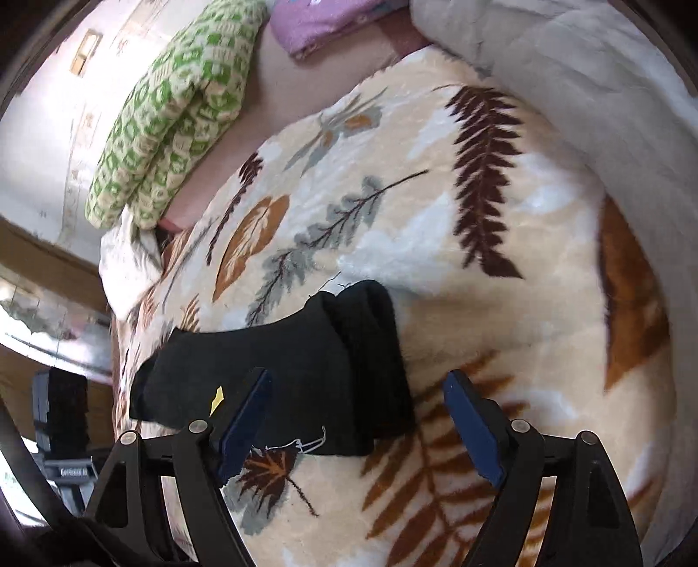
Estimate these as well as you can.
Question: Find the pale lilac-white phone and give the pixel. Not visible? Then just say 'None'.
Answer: None

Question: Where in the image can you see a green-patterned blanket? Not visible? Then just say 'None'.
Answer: (174,114)

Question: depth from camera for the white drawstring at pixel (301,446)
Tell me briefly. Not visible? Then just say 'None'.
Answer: The white drawstring at pixel (301,446) has a depth from the camera of 146 millimetres.

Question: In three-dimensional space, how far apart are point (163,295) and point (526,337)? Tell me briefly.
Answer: The segment joining point (163,295) and point (526,337) has a length of 664 millimetres.

